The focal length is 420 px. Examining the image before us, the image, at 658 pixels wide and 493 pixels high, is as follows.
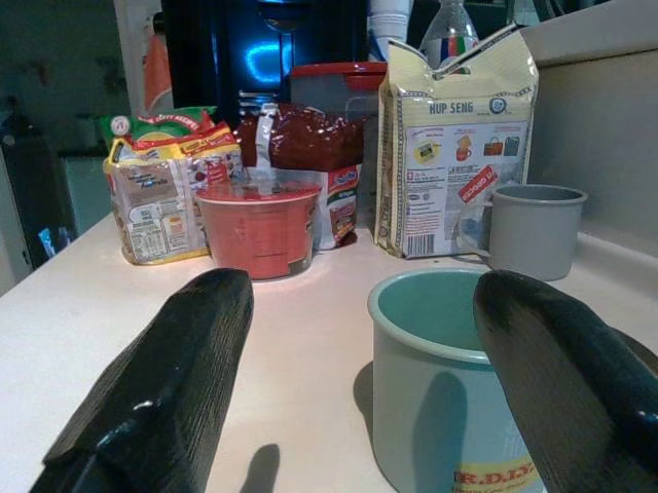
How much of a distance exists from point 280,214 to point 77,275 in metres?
0.239

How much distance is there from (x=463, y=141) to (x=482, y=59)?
103 mm

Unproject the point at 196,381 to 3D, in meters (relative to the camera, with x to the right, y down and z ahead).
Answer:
(-0.021, 0.022, 0.064)

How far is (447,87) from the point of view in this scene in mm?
429

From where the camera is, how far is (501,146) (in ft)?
1.409

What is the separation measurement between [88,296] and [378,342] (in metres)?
0.330

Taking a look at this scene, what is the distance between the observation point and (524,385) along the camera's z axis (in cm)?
8.0

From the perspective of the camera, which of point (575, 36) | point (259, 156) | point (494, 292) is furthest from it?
point (259, 156)

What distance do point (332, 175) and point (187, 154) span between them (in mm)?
165

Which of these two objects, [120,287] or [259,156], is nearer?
[120,287]

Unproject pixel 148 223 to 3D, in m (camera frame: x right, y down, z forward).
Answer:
(-0.201, -0.019, 0.453)

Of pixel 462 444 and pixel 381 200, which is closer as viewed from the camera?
pixel 462 444

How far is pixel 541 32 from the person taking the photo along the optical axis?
415 millimetres

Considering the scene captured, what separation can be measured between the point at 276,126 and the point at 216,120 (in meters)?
0.129

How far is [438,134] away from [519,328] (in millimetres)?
364

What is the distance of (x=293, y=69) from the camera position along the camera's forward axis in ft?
1.801

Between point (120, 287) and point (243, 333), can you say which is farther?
point (120, 287)

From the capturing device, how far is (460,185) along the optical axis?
1.440ft

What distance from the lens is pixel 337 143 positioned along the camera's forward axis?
18.80 inches

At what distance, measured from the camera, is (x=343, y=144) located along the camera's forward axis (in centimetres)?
48.2

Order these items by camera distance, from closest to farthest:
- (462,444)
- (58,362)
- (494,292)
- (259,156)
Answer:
(494,292) → (462,444) → (58,362) → (259,156)

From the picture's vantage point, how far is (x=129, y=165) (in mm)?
432

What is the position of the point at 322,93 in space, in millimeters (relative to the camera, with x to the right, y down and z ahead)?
(-13, -193, 543)
